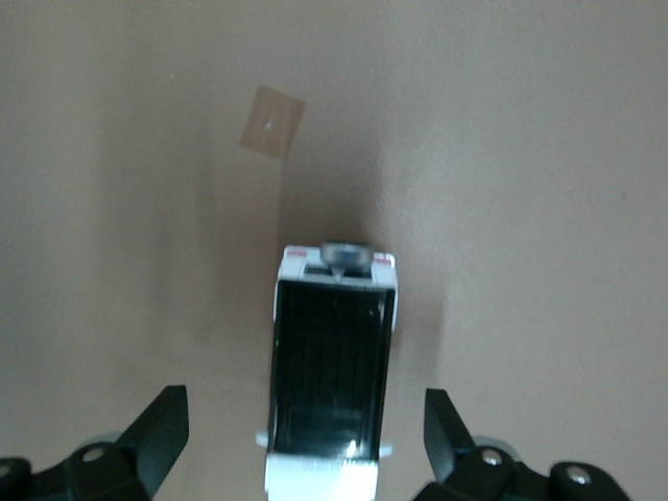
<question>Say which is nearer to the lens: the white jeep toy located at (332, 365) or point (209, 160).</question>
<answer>white jeep toy located at (332, 365)</answer>
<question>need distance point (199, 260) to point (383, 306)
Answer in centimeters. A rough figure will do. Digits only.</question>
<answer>10</answer>
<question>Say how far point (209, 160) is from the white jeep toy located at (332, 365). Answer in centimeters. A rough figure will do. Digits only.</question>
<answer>11</answer>
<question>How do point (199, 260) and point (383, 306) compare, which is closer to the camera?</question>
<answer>point (383, 306)</answer>
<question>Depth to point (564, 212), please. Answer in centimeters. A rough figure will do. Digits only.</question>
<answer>19</answer>
